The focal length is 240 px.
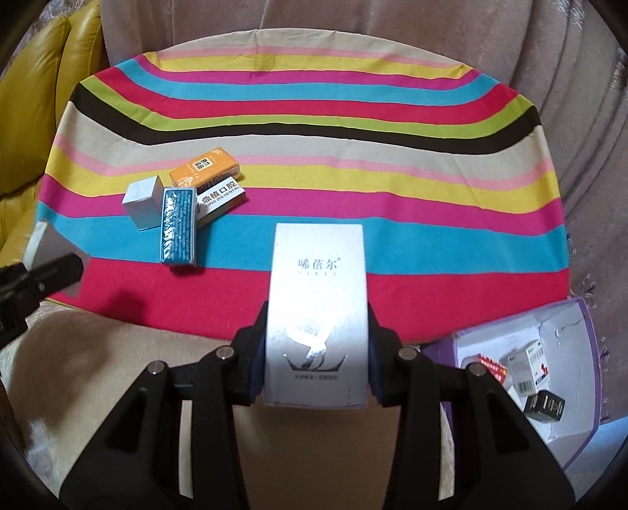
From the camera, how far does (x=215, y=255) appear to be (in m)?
0.208

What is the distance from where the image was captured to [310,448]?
123 mm

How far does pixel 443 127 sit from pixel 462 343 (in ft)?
1.321

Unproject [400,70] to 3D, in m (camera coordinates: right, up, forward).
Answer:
(0.201, 0.421, 0.438)

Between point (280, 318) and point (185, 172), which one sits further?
point (185, 172)

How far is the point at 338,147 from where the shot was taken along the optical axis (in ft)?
1.069

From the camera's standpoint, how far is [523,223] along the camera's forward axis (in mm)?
273

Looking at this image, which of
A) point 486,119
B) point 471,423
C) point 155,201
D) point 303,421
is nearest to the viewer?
point 471,423

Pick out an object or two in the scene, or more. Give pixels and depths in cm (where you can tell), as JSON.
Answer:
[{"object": "small white box", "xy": [143, 201], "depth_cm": 19.0}, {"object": "purple-edged open carton", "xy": [570, 366]}, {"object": "tall silver box", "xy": [318, 298], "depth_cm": 9.8}, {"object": "orange box", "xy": [206, 171], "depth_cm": 23.6}, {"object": "blue box", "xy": [178, 225], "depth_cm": 17.9}, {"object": "white dental box", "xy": [221, 200], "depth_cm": 22.7}]

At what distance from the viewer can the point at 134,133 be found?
312 mm

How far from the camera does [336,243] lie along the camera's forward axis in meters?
0.109

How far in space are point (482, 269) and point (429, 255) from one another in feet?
0.231

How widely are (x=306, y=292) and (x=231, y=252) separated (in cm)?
13.6

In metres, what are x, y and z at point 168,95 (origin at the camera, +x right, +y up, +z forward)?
(-0.323, 0.328, 0.376)

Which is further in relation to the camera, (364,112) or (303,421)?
(364,112)

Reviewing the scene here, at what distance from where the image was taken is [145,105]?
33.0cm

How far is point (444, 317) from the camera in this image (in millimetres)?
187

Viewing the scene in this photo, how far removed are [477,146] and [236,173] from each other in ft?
1.362
